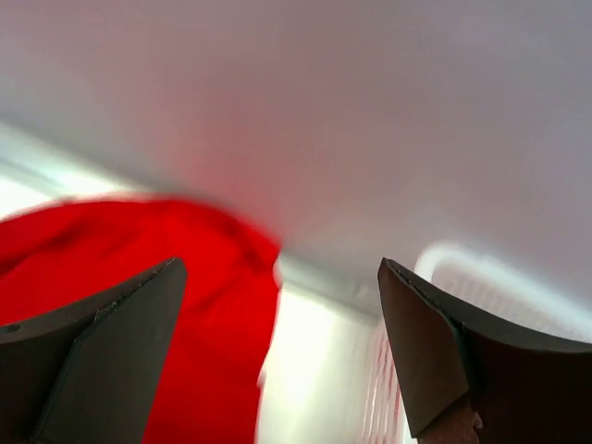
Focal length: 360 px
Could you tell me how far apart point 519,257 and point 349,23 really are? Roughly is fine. 21 centimetres
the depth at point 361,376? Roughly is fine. 31 centimetres
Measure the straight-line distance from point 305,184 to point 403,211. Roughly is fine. 7 centimetres
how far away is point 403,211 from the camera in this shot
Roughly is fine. 24 centimetres
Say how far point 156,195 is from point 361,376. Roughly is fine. 23 centimetres
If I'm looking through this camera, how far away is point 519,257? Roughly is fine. 26 centimetres
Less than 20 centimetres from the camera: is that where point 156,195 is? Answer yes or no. No
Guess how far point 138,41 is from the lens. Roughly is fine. 18 centimetres
